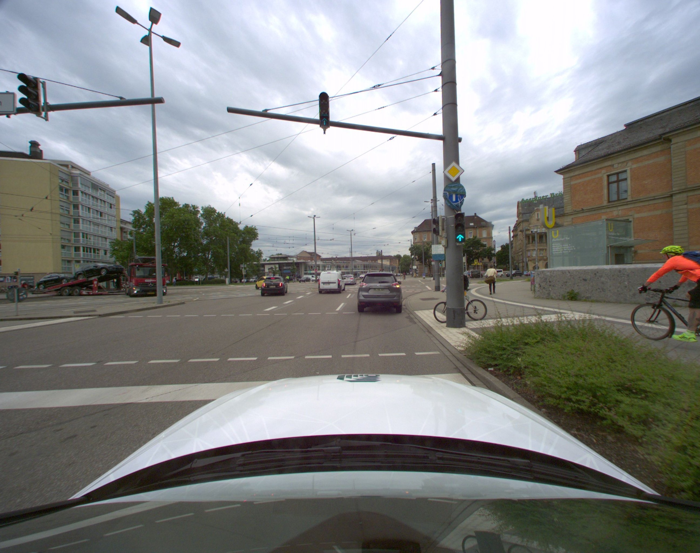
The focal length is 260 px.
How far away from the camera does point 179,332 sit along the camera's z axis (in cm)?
732

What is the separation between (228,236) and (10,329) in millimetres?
64390

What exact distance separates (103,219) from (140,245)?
1113 centimetres

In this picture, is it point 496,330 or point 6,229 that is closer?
point 496,330

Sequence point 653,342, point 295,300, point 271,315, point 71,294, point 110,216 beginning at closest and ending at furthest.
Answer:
point 653,342, point 271,315, point 295,300, point 71,294, point 110,216

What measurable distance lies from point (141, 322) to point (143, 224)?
6615 cm

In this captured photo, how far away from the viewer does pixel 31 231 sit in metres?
45.5

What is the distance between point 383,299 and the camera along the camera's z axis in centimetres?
992

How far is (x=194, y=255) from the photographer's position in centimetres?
6250

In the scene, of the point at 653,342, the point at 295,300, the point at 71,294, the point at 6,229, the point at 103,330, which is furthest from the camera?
the point at 6,229

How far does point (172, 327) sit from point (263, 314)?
3.29m

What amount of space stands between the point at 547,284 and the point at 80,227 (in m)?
74.3

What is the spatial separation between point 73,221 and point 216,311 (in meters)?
63.3

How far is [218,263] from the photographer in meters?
65.4

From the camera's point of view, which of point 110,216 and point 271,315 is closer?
point 271,315

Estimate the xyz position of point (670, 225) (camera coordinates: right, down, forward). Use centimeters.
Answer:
(2389, -373, 1979)

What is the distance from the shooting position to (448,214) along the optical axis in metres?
7.42

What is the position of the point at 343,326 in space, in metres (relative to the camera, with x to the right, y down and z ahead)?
(-0.34, 1.54, 7.89)

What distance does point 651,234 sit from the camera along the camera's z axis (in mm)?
20650

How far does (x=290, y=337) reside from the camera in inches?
257

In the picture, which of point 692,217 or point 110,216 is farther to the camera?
point 110,216

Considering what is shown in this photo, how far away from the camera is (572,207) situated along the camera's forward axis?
82.4 ft

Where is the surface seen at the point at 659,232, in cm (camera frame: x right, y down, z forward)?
(2359, -324, 2029)
